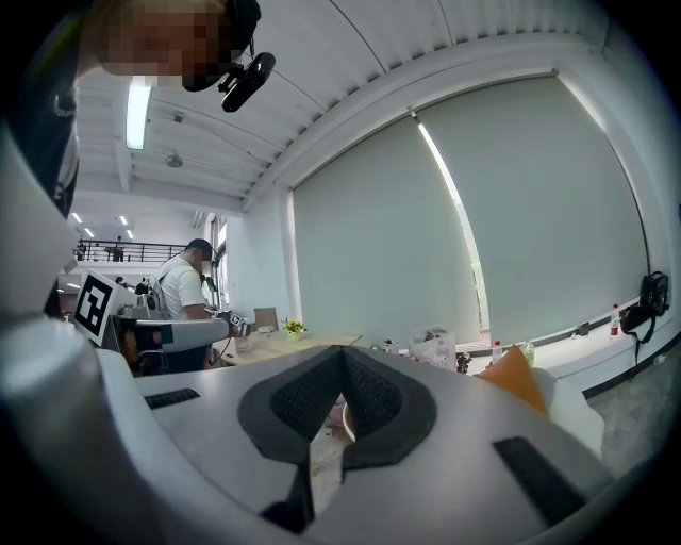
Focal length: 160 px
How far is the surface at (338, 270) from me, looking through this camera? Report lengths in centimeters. 158.4 cm
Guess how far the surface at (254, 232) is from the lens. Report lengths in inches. 92.8 in
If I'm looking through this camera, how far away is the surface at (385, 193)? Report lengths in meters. 1.297 m
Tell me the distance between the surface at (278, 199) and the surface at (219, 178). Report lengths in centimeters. 111.3 cm
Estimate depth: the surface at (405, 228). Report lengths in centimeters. 120.3 cm
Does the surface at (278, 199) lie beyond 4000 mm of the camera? No
